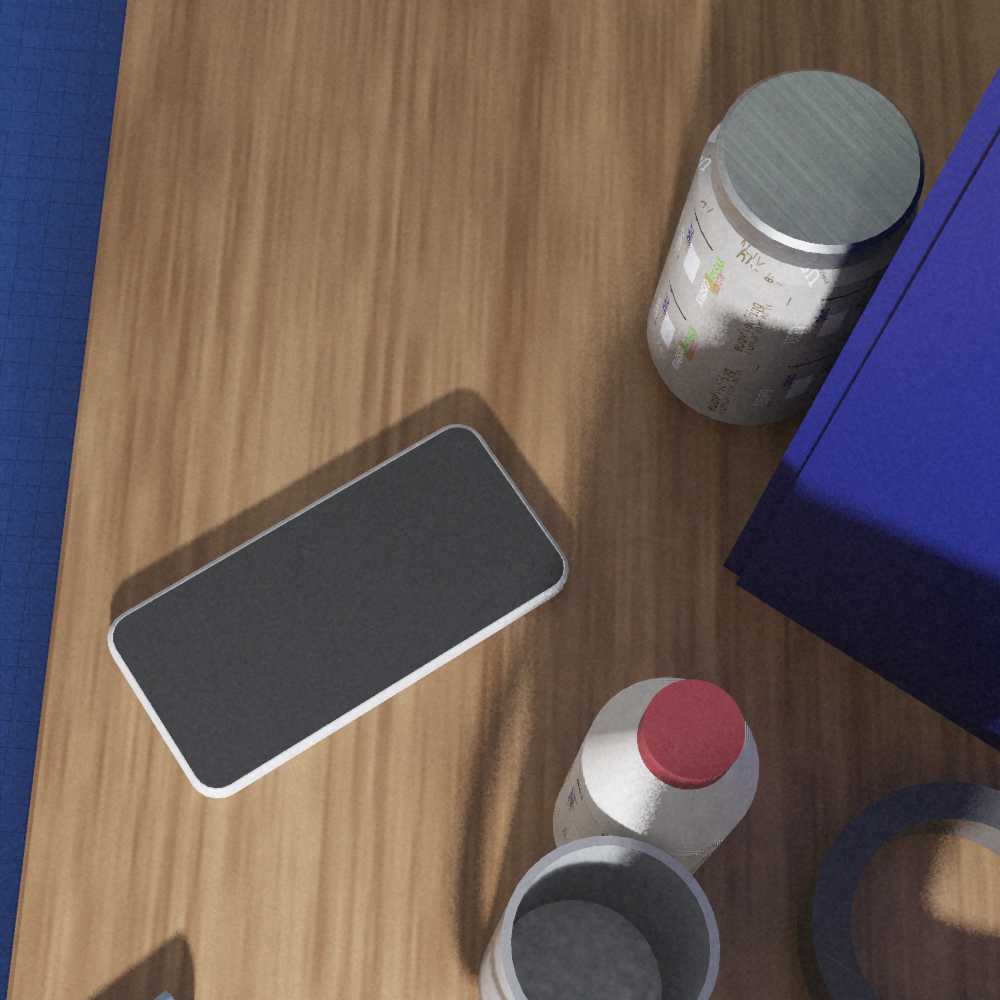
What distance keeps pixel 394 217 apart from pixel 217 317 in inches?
3.17

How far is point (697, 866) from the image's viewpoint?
679 millimetres

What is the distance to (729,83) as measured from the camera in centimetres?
83.8

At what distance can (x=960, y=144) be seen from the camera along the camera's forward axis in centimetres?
48.2

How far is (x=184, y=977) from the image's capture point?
2.280 ft

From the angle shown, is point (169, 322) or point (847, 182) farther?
point (169, 322)

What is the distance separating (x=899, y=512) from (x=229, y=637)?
24.1cm

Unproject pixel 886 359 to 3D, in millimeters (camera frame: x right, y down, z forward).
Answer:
(107, -39, 571)

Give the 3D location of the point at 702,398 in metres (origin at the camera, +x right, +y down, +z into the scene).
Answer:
(0.075, -0.038, 0.767)

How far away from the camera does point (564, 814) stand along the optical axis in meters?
0.69

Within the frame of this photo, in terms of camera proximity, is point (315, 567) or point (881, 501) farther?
point (315, 567)

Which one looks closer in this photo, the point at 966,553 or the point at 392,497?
the point at 966,553

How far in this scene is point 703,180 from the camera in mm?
680

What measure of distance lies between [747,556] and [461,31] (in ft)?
0.83

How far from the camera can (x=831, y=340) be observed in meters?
0.72

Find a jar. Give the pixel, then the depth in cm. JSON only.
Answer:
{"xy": [782, 243], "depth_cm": 65.6}

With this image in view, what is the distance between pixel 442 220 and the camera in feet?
2.64

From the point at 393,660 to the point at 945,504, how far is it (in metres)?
0.21
